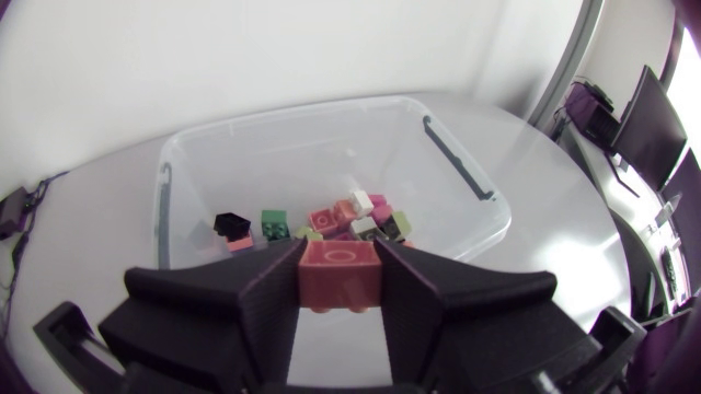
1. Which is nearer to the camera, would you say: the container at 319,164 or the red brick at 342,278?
the red brick
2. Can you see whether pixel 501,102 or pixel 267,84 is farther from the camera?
pixel 501,102
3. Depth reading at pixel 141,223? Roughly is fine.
313 mm
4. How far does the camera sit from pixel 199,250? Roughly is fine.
220 mm
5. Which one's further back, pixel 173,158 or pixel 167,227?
pixel 173,158
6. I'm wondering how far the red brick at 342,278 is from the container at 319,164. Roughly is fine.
216 mm
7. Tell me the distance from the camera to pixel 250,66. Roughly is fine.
446 mm
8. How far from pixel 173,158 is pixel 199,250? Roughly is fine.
97 mm
